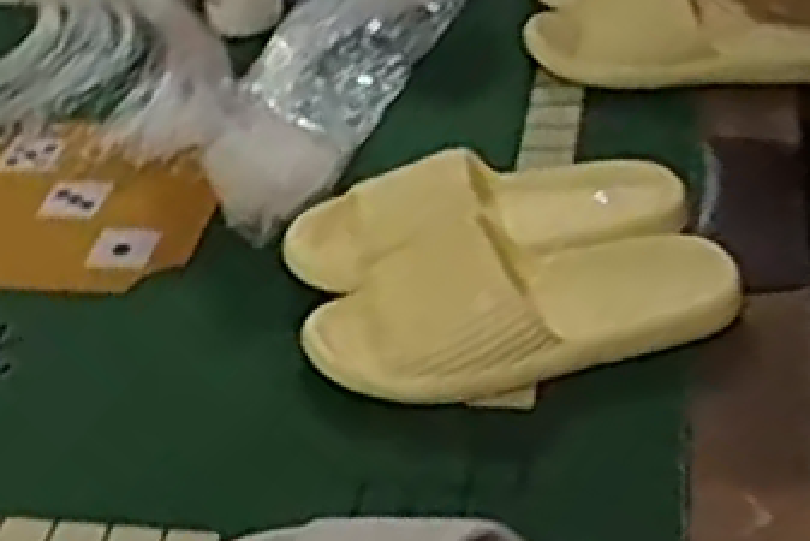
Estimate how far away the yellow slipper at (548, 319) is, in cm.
80.0
